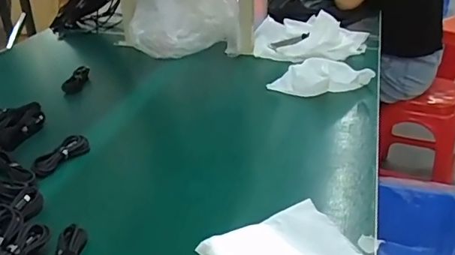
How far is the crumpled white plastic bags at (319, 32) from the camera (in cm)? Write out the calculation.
Edge pixels: (254, 38), (369, 34)
True span ≈ 29.1 cm
Span in pixels = √((369 - 254)² + (38 - 34)²) = 115 px
Focal length ≈ 470 px
Distance from the camera = focal length · true span / span in pixels = 470 · 29.1 / 115 = 118.9 cm
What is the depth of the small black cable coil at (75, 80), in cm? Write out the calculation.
Edge pixels: (89, 67), (65, 93)
True span ≈ 8.1 cm
Span in pixels = √((89 - 65)² + (93 - 67)²) = 35 px
Distance from the camera = focal length · true span / span in pixels = 470 · 8.1 / 35 = 108.8 cm
